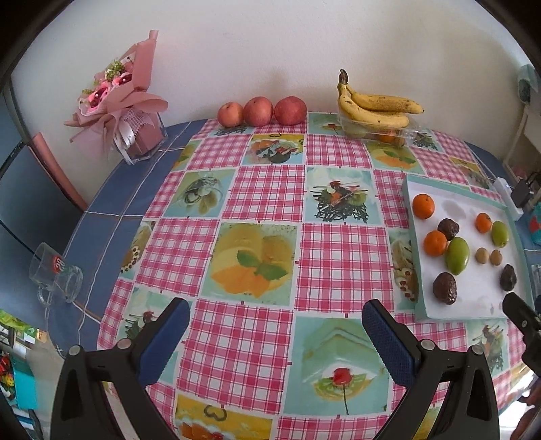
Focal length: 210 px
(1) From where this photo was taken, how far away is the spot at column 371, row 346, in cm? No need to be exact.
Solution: ~19 cm
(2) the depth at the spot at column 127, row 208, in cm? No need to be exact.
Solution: ~37 cm
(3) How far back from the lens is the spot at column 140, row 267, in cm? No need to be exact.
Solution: ~28 cm
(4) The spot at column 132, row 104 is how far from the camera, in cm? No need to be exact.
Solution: ~31 cm
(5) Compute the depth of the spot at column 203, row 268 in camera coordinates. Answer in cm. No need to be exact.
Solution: ~27 cm
